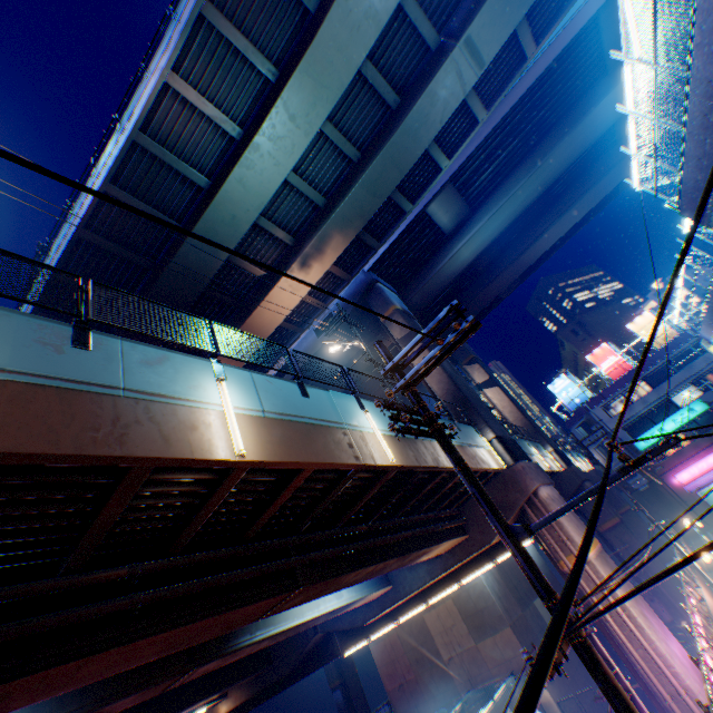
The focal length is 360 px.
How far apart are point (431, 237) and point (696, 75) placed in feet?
61.1

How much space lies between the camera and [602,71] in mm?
23484

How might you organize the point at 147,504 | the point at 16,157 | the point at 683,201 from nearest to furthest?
the point at 16,157 < the point at 147,504 < the point at 683,201

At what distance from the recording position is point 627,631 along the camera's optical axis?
13.9 metres

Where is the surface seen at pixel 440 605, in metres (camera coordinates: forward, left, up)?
(27.42, -6.47, -19.15)

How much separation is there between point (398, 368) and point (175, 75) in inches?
607

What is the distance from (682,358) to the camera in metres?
39.7

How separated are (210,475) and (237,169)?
13940 millimetres

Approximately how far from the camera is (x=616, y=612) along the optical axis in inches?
548

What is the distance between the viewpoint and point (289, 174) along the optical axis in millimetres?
18000

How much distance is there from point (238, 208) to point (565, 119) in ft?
76.0

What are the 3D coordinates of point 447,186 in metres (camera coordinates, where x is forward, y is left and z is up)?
(24.52, -6.24, 11.68)

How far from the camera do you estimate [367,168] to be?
18406 mm

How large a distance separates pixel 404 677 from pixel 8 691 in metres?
31.2

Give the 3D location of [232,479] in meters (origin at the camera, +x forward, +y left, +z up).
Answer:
(6.84, 2.38, -2.36)

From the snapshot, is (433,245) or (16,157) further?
(433,245)

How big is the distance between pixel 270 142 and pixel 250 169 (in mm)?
1470

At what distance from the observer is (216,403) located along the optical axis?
279 inches

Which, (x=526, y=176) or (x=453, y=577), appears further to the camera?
(x=526, y=176)

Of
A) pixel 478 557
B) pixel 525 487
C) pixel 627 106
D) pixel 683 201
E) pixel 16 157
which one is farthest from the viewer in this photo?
pixel 478 557

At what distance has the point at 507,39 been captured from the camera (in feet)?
60.2

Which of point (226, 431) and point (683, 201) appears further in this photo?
point (683, 201)

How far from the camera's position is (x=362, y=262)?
24.7 m
